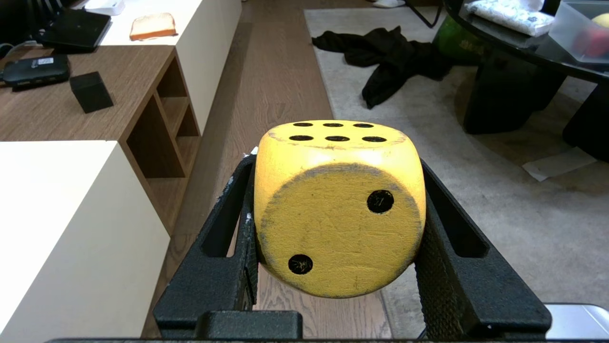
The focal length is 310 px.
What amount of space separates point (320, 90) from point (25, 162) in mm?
1075

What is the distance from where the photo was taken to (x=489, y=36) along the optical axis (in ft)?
2.546

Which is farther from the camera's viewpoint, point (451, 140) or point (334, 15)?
point (334, 15)

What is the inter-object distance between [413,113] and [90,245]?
1137 mm

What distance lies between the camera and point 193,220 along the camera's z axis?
87.7 cm

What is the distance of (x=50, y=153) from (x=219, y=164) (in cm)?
57.0

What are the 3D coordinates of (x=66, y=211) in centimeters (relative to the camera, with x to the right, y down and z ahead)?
(-30.3, 4.3, 39.9)

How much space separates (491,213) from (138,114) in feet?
3.045

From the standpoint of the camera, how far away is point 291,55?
158.0 cm

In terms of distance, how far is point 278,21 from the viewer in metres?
1.896

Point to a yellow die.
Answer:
[338,205]

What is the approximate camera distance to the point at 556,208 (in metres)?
0.903

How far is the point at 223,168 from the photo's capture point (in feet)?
3.343

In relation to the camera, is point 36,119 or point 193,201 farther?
point 193,201

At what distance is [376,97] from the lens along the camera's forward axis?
125.1 cm

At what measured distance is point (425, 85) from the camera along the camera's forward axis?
1.374 m

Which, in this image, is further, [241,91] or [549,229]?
[241,91]

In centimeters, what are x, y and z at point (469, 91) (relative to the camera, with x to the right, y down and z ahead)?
(71.8, -37.4, 133.5)
